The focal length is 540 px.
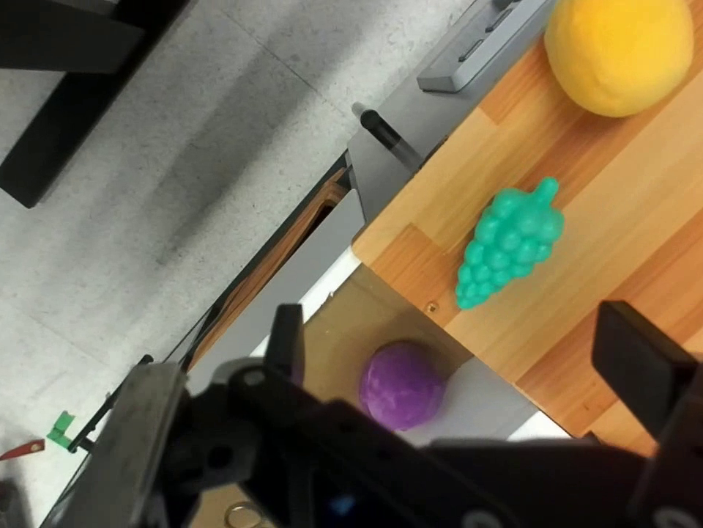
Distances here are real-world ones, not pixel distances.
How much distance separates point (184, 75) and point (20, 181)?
0.311 metres

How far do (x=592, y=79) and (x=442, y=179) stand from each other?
0.091m

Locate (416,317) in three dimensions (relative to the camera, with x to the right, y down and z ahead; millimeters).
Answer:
(53, 43, 435)

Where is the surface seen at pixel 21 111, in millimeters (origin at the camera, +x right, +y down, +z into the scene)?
(-516, -238, 848)

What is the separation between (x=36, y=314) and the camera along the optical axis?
37.86 inches

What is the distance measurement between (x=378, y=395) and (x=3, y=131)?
0.784 metres

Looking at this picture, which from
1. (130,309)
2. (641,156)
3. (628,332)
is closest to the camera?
(628,332)

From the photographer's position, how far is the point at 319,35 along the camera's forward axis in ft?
2.829

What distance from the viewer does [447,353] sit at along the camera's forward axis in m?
0.439

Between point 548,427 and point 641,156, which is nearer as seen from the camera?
point 641,156

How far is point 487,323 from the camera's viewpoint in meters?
0.335

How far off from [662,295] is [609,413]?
87mm

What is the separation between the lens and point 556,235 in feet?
0.966

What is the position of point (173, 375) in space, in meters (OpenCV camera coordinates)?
(-0.037, 0.023, 0.112)

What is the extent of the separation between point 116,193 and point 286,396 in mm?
898

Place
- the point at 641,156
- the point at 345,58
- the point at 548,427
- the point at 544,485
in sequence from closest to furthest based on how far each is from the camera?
the point at 544,485
the point at 641,156
the point at 548,427
the point at 345,58

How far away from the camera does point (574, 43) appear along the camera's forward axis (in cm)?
24.1

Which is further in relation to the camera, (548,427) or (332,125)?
(332,125)

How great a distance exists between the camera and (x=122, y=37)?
2.482 ft

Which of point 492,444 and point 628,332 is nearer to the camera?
point 492,444

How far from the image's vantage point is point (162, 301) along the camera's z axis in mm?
973

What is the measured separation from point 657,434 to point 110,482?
0.391 feet

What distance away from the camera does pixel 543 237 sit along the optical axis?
294mm
